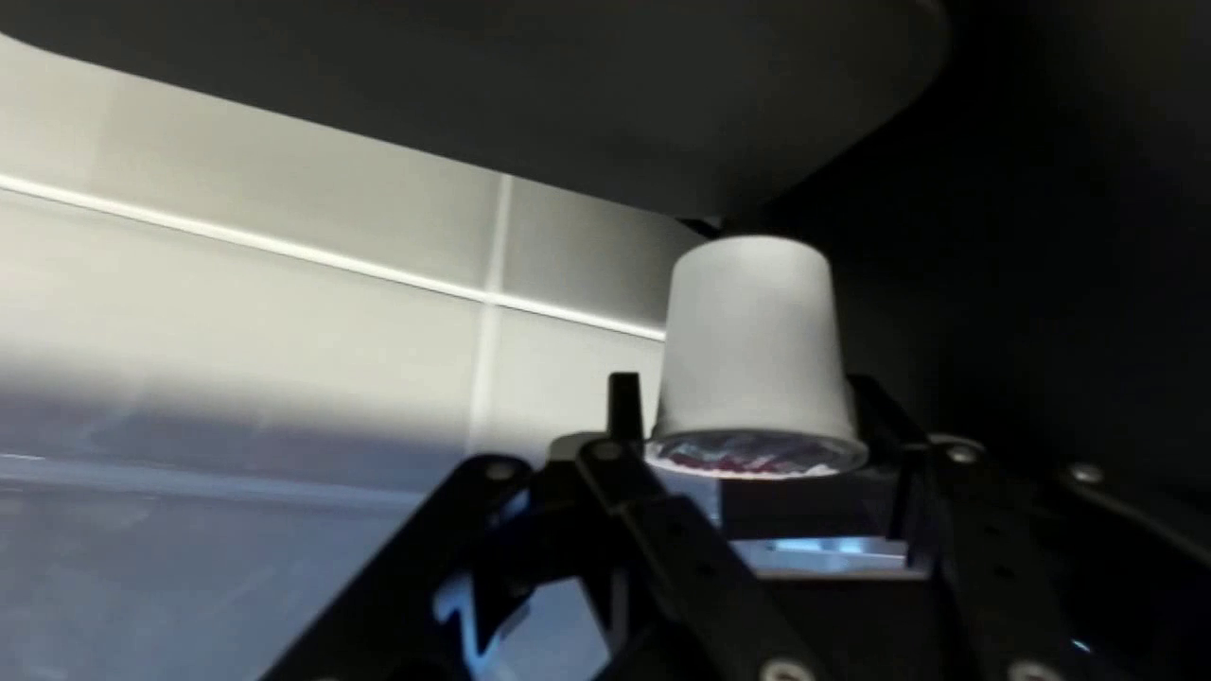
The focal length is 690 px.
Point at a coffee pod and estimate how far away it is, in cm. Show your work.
Location: (755, 330)
Endpoints: (757, 235), (757, 480)
Span in the image = 480 - 235 = 245 px
Real span ≈ 5.8 cm
Depth = focal length × real span / span in the image = 690 × 5.8 / 245 = 16.3 cm
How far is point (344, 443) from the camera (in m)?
0.308
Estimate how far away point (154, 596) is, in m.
0.261
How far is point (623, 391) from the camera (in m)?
0.153
